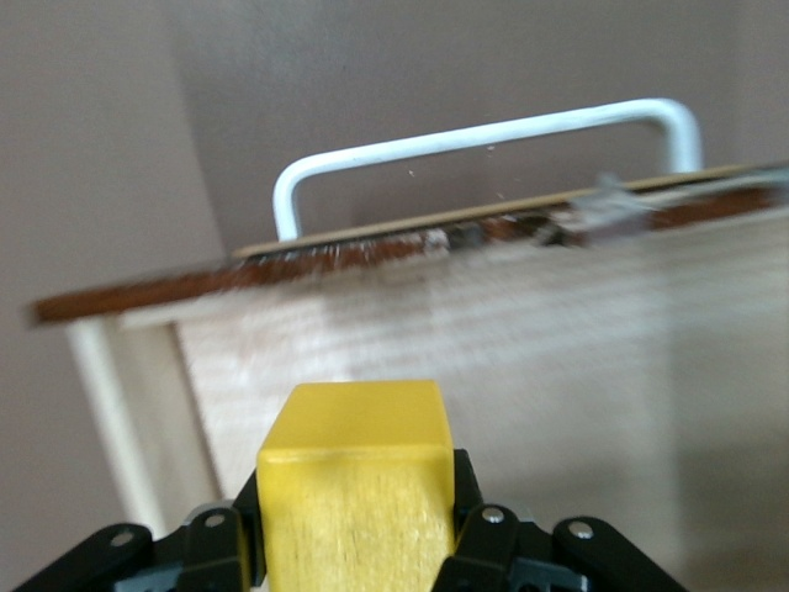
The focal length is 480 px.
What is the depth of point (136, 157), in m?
0.297
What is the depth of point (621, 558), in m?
0.096
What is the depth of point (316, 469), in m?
0.118
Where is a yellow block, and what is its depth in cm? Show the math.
Location: (358, 474)
Opposite edges: (258, 486), (453, 486)
Size in pixels = 453 − 258 = 195 px
Actual size ≈ 4.9 cm
Depth = focal length × actual size ÷ size in pixels = 480 × 4.9 ÷ 195 = 12.1 cm
